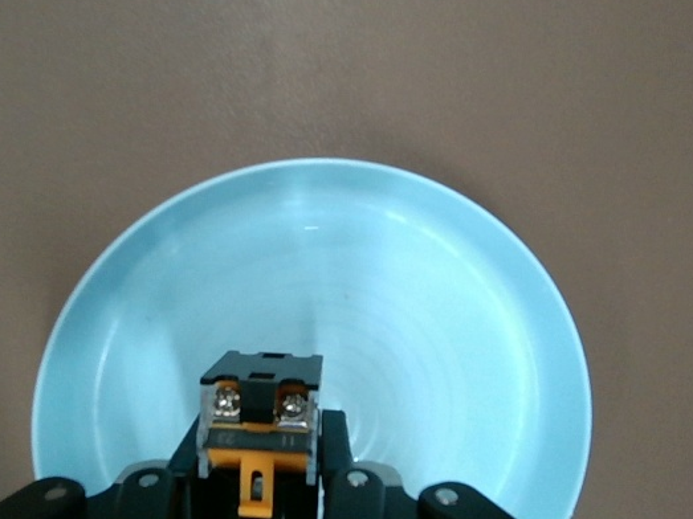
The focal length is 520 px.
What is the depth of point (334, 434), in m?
0.142
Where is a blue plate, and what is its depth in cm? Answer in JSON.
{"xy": [359, 264], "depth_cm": 17.8}
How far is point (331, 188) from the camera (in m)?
0.171
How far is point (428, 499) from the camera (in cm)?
10.8
